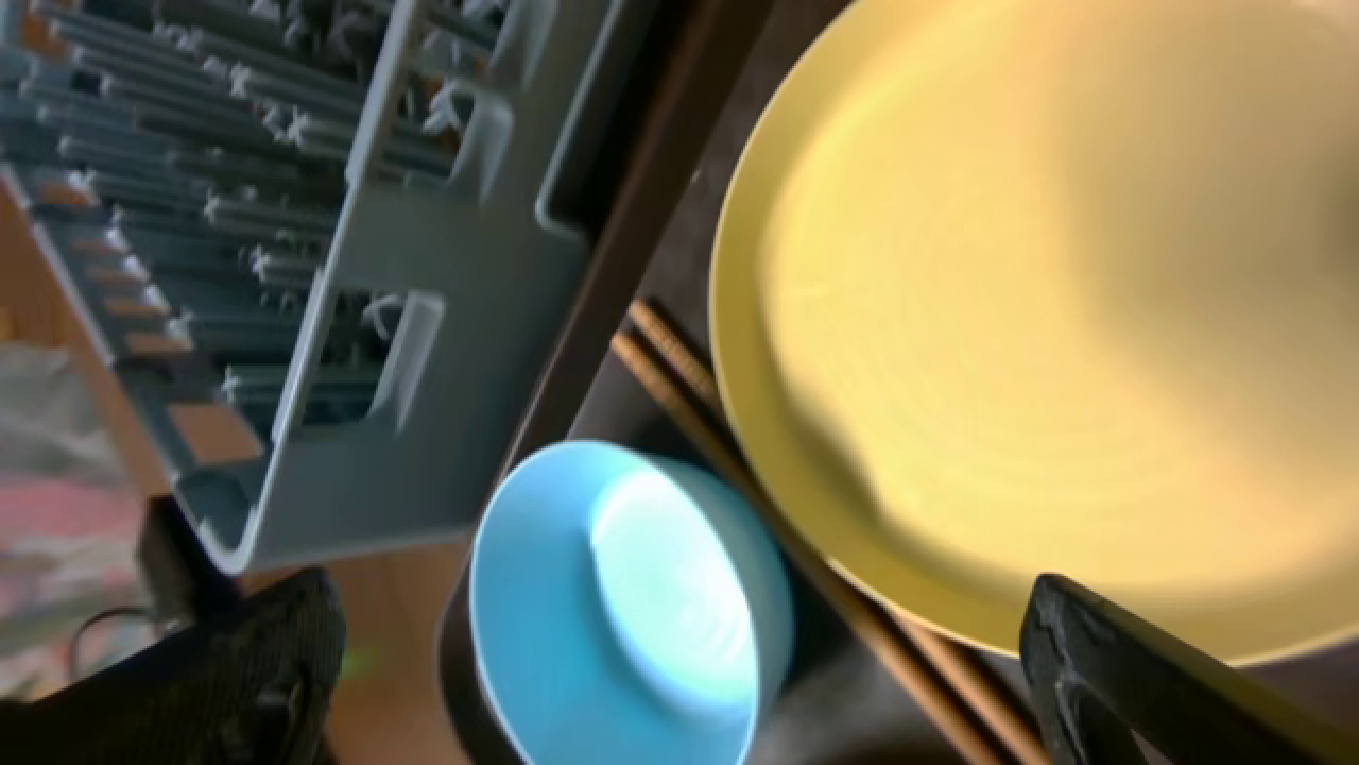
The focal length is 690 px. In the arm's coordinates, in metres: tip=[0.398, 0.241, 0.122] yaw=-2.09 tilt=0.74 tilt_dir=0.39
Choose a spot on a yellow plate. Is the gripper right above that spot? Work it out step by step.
Yellow plate: at (1035, 268)
Where the gripper would land: (933, 502)
Error right in the image ~ 0.026 m
Error up in the image ~ 0.065 m
Image right, in the arm's axes = (cos(yaw), sin(yaw)) = (cos(-2.09), sin(-2.09)) = (-0.496, -0.868)
Image up, in the arm's axes = (-sin(yaw), cos(yaw)) = (0.868, -0.496)
Move = error right * image right + error up * image up = 0.026 * (-0.496, -0.868) + 0.065 * (0.868, -0.496) = (0.044, -0.055) m
Goal = tip + move = (0.398, 0.241) + (0.044, -0.055) = (0.442, 0.186) m
Length of the move = sqrt(0.044**2 + (-0.055)**2) = 0.070 m
Lined up (within 0.02 m)? 0.070 >= 0.02, so no
